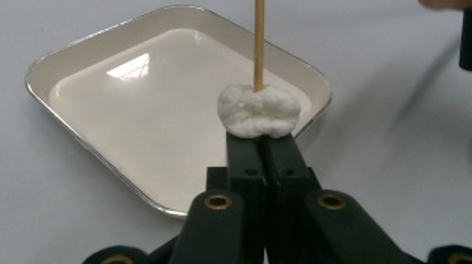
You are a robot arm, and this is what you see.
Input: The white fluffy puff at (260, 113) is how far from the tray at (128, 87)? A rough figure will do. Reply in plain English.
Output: Approximately 14 centimeters.
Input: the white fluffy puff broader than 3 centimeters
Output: No
